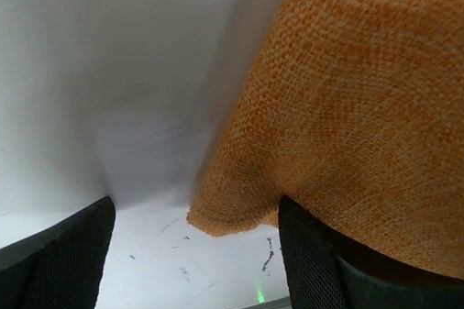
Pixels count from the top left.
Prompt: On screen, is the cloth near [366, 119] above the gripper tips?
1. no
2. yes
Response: 2.

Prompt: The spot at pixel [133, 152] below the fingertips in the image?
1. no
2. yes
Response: 1.

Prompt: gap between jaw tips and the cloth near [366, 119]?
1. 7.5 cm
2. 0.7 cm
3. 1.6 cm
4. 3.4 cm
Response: 1.

